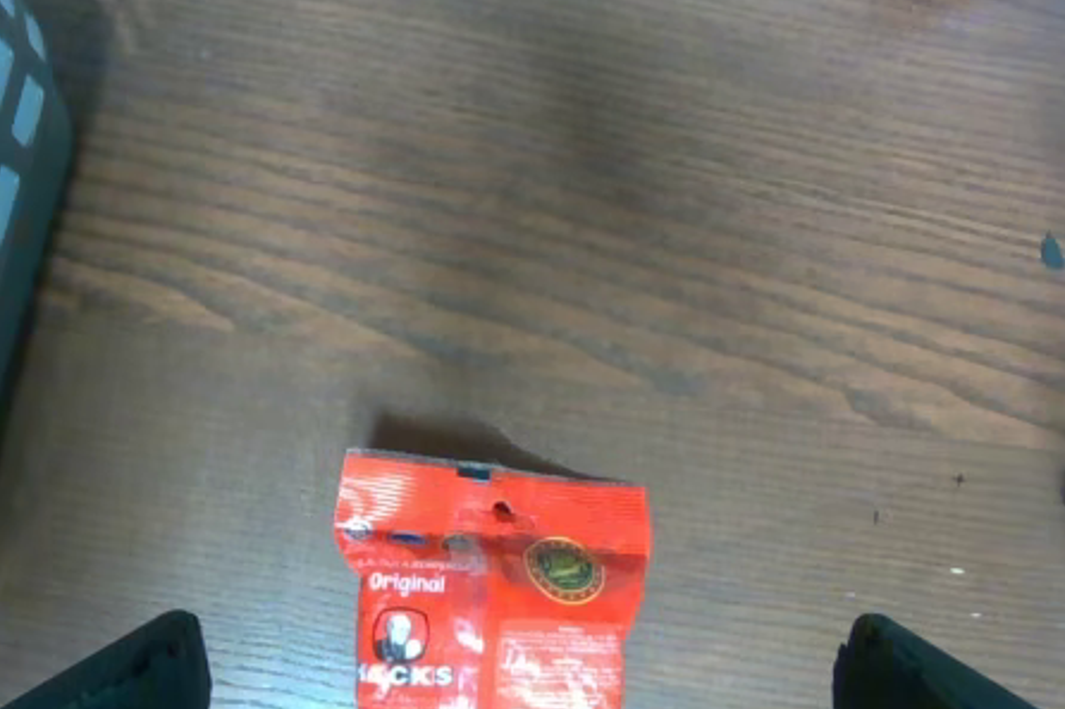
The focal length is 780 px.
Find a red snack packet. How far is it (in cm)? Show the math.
Location: (497, 557)
Opposite edges: (358, 629), (621, 660)
Span in the image = √((621 − 358)² + (660 − 629)²) = 265 px
Real span ≈ 8.6 cm
Depth = focal length × real span / span in the image = 780 × 8.6 / 265 = 25.3 cm
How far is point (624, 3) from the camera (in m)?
0.328
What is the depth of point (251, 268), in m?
0.298
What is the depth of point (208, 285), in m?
0.296
